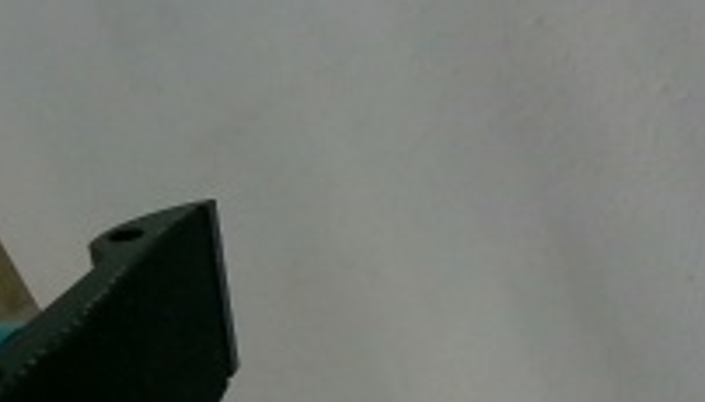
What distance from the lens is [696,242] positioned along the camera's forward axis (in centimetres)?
20.7

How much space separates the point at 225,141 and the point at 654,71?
4.87 inches

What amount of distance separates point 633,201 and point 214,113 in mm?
122

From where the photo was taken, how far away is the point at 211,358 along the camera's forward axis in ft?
0.34

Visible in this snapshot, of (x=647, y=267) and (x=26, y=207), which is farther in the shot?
(x=26, y=207)

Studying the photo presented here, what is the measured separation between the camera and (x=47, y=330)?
7.5cm

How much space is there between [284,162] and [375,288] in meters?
0.04

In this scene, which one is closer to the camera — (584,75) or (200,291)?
(200,291)

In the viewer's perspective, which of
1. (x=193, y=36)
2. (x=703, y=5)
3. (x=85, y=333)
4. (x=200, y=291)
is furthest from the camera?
(x=193, y=36)

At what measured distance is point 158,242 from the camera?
0.09m

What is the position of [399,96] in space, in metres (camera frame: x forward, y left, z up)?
(0.216, -0.014, 0.030)

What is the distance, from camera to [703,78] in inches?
7.84

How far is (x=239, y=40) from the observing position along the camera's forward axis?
0.22 meters

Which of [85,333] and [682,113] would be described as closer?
[85,333]

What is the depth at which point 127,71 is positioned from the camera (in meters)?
0.23

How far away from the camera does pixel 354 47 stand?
0.709 feet

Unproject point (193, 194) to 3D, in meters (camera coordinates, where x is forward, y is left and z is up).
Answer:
(0.232, 0.044, 0.002)

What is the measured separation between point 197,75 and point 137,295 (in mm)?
149

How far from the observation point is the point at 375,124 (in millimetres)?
218

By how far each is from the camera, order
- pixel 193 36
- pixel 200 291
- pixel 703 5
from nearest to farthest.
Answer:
1. pixel 200 291
2. pixel 703 5
3. pixel 193 36

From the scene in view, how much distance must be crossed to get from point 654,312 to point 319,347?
0.10 metres

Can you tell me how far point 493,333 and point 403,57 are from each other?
0.277 ft

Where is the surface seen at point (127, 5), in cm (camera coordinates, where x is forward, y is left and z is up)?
(22.6, 6.1, 5.5)
